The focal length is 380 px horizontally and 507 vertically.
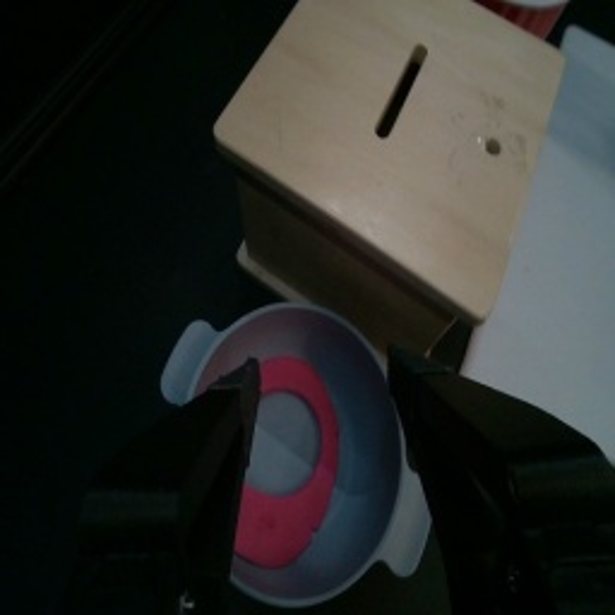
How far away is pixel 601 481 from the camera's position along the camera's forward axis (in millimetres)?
71

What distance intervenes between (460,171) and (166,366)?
21.8 centimetres

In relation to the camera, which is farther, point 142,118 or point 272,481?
point 142,118

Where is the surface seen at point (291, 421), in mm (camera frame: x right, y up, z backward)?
(-11, -59, -262)

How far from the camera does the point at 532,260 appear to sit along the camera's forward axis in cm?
28.8

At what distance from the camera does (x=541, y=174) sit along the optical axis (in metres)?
0.314

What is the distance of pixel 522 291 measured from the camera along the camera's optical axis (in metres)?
0.279

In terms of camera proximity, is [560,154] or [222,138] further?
[560,154]

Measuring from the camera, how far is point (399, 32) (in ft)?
0.722

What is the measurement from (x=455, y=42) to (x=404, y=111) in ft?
0.179

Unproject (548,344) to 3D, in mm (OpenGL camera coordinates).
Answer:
(174, -19, -269)

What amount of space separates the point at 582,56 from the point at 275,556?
43.6 cm

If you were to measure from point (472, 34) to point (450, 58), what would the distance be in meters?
0.022

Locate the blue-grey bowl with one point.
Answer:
(207, 356)

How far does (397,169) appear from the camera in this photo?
193mm

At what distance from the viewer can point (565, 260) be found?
0.290m

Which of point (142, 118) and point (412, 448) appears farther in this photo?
point (142, 118)

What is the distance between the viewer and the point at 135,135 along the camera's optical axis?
13.34 inches

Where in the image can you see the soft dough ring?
(270, 481)
